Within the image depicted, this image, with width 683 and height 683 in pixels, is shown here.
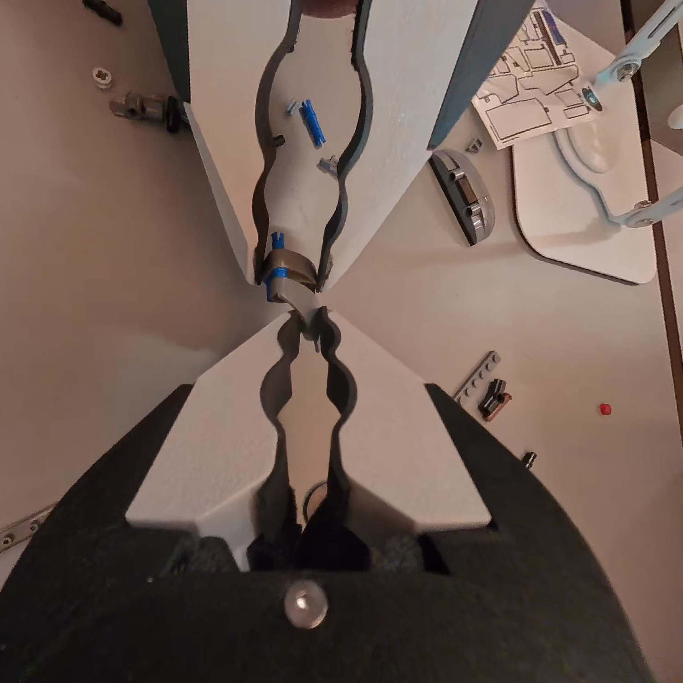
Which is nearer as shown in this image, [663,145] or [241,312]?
[241,312]

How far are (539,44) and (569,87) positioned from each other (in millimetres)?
43

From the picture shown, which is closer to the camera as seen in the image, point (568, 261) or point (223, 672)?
point (223, 672)

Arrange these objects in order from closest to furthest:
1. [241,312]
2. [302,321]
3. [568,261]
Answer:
[302,321], [241,312], [568,261]

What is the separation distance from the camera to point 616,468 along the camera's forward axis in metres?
0.283

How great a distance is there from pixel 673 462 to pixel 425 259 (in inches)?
10.67

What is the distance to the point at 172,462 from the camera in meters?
0.070

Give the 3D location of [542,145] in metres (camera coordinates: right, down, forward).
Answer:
(0.152, -0.151, 0.304)

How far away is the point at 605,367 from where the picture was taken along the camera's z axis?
11.75 inches

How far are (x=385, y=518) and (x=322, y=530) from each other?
0.121 metres

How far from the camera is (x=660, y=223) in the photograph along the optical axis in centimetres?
37.6

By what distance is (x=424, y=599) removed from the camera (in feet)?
0.166

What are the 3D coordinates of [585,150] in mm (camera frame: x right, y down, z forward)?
(189, -151, 315)

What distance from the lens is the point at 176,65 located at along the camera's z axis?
0.096m

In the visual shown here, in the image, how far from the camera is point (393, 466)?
0.074 metres

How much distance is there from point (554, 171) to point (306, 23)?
0.211 meters

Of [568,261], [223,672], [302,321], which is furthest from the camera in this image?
[568,261]

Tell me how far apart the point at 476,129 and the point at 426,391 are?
256 millimetres

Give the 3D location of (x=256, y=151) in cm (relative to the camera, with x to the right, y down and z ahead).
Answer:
(-2.7, -5.8, 11.1)

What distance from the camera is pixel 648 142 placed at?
0.393 metres

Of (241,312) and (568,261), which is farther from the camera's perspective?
(568,261)

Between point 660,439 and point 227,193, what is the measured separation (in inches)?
14.55

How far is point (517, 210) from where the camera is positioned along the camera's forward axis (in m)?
0.278
